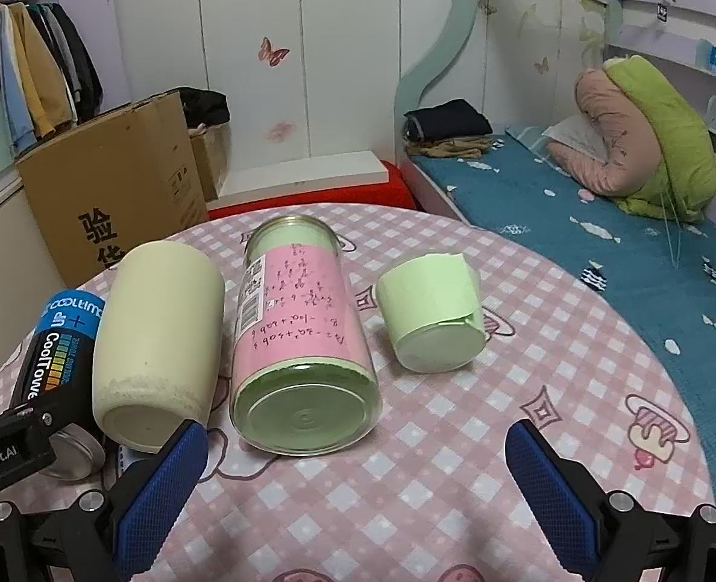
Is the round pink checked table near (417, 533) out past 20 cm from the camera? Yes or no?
No
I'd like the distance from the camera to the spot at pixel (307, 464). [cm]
Roughly 17.1 cm
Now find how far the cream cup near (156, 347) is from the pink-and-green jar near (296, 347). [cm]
Roughly 7.0 cm
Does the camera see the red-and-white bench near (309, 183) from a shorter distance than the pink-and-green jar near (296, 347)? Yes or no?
No
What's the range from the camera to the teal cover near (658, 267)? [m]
Roughly 0.766 m
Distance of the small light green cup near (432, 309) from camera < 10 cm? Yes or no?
No
